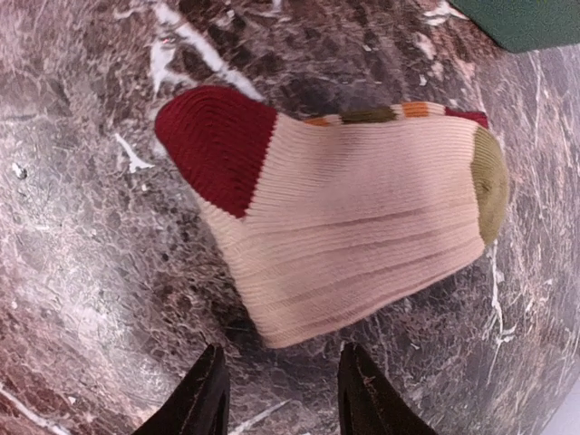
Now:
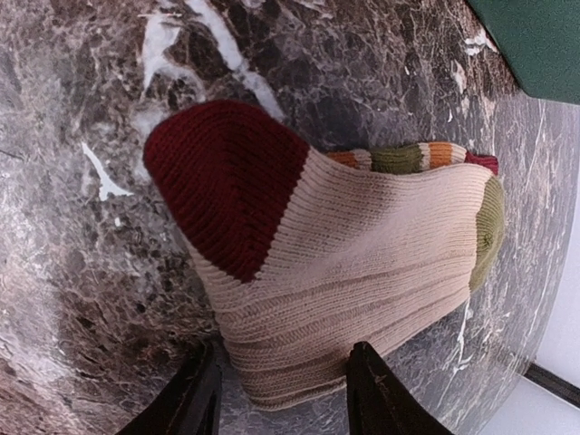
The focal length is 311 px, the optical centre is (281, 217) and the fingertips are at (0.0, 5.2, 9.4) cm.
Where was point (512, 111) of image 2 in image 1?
[498, 71]
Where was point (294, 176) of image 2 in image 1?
[266, 134]
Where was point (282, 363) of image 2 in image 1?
[284, 295]
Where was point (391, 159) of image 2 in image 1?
[360, 118]
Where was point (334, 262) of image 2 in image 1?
[319, 203]
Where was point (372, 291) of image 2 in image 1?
[366, 233]
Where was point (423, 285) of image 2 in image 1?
[424, 233]
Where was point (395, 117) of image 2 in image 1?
[363, 87]
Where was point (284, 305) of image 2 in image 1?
[277, 241]
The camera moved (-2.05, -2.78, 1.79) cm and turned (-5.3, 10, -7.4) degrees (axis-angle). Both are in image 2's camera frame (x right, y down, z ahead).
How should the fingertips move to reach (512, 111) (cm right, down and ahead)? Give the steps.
In image 1: (498, 71)
Lens distortion: large, but it has little effect on this depth
With the camera's turn undone = (498, 71) rotated by (5.3, -10, 7.4) degrees = (449, 76)
Parallax in x = 449 - 512 = -63 px
Pixels from centre = 449 - 281 = 168 px
Depth = (focal length * move right - pixels from centre * move ahead) / parallax = (311 * (-2.05) - 168 * 1.79) / (-63) = (-637.55 - 300.72) / (-63) = -938.27 / (-63) = 14.9 cm
Right of the camera: about 14.4 cm
Down from the camera: about -6.6 cm
Offset = (right, down, depth) - fingertips = (14.4, -6.6, 14.9) - (0.0, 5.2, 9.4) = (14.4, -11.8, 5.5) cm
Between the fingers? no
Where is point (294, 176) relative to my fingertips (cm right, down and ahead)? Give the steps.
In image 1: (266, 134)
Lens distortion: small
With the camera's turn undone = (266, 134) rotated by (5.3, -10, 7.4) degrees = (223, 95)
Parallax in y = 95 - 176 = -81 px
Pixels from centre = 95 - 217 = -122 px
Depth = (focal length * move down - pixels from centre * move ahead) / parallax = (311 * (-2.78) - (-122) * 1.79) / (-81) = (-864.58 - (-218.38)) / (-81) = -646.2 / (-81) = 8.0 cm
Right of the camera = (x - centre x) * depth / focal length = (294 - 281) * 8.0 / 311 = 0.3 cm
Down from the camera = (y - centre y) * depth / focal length = (176 - 217) * 8.0 / 311 = -1.1 cm
Offset = (right, down, depth) - fingertips = (0.3, -1.1, 8.0) - (0.0, 5.2, 9.4) = (0.3, -6.3, -1.4) cm
Between the fingers? no
